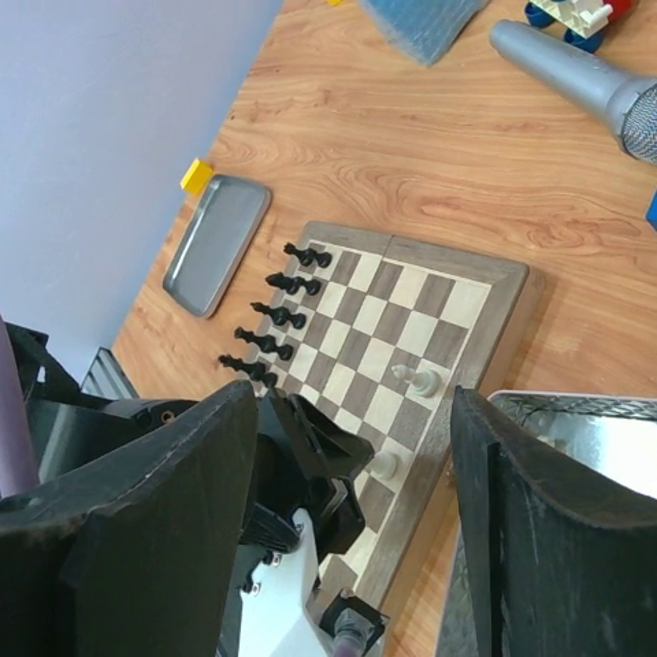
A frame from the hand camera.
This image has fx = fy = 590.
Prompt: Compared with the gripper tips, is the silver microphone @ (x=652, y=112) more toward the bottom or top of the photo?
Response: top

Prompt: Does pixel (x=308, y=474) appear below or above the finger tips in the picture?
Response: below

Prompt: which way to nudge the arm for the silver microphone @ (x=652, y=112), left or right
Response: right

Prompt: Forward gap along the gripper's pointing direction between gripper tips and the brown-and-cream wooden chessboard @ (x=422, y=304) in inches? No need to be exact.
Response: 8 in

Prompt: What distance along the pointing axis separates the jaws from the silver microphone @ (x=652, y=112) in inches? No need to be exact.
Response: 9 in

